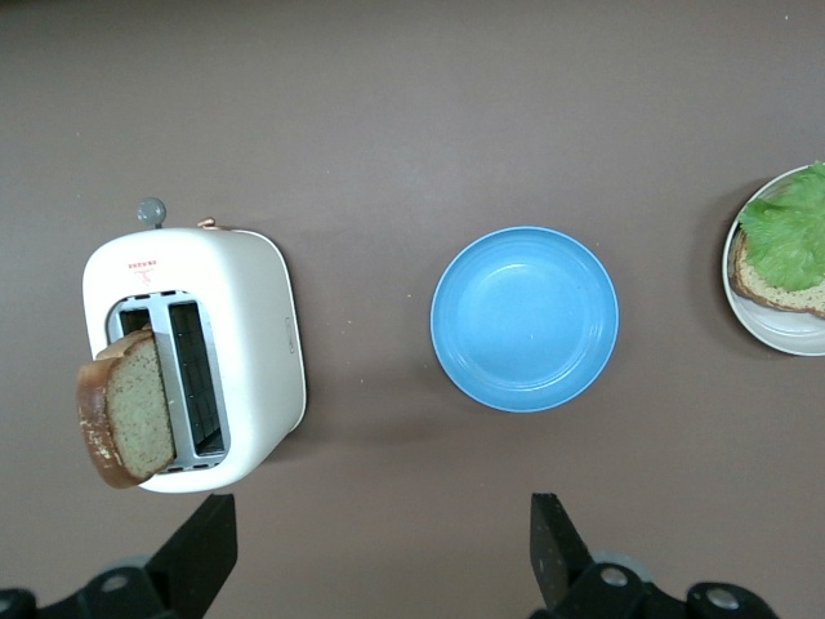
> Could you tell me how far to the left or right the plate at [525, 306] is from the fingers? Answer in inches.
right: 5.0in
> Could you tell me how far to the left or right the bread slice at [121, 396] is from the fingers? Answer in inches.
left: 7.9in
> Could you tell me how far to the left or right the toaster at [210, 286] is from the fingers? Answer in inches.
left: 6.1in
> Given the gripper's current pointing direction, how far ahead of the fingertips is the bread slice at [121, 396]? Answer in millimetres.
approximately 190mm
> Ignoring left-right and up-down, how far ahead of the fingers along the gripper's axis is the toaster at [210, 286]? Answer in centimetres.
approximately 24.1cm
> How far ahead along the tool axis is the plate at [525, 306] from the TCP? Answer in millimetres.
approximately 386mm
